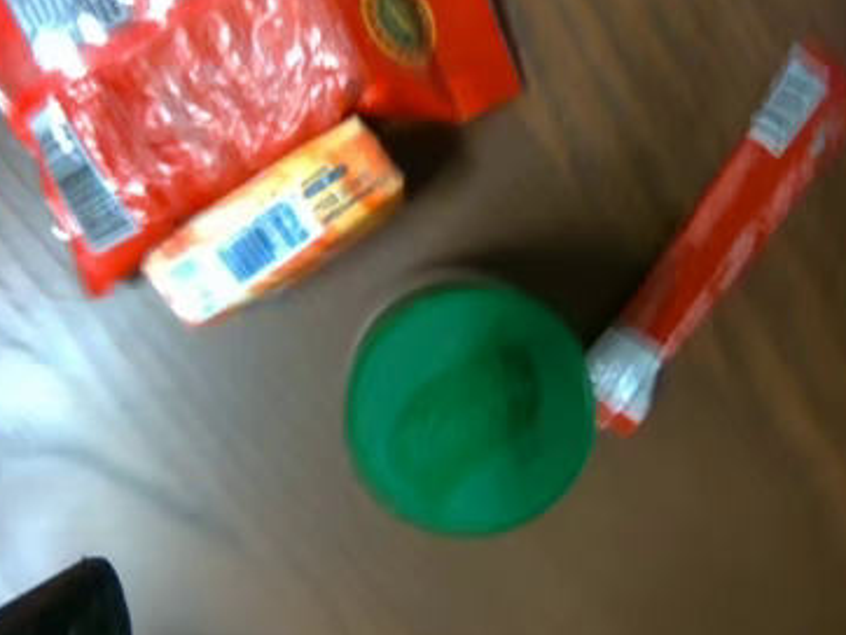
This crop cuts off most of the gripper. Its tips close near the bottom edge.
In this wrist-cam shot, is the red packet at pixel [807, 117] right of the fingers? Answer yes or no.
Yes.
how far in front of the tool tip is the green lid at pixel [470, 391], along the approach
About 8.9 cm.
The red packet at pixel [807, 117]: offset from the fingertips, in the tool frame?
11.5 cm right, then 2.9 cm up, then 20.7 cm forward.
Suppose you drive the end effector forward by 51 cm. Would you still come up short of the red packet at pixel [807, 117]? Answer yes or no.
No.
